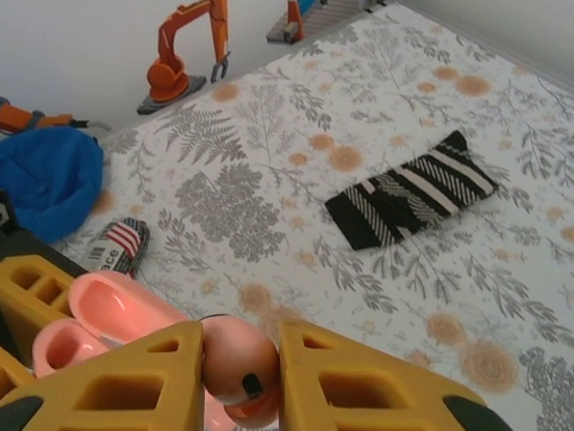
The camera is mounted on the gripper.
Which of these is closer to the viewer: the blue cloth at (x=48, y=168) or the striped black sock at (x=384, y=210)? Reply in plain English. The striped black sock is in front.
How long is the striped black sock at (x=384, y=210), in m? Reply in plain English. 0.160m.
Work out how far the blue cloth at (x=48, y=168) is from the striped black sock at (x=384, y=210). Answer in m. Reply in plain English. Approximately 0.423m.
